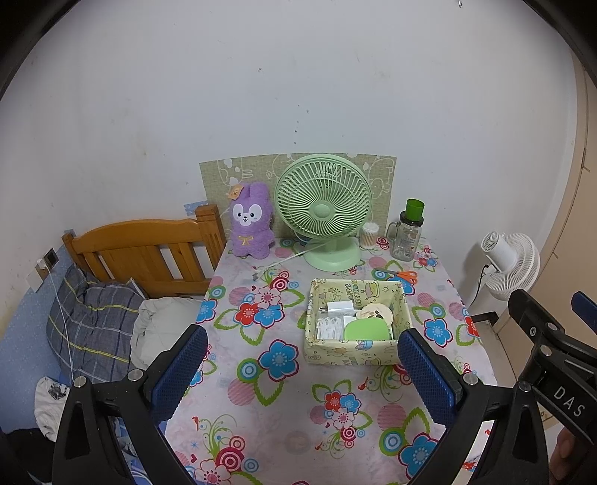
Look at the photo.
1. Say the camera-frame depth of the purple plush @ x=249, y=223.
about 64.0 cm
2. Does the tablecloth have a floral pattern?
Yes, the tablecloth has a floral pattern.
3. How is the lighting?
Fairly even indoor light
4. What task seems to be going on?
A gripper is held open over a table of household items, perhaps about to pick something up.
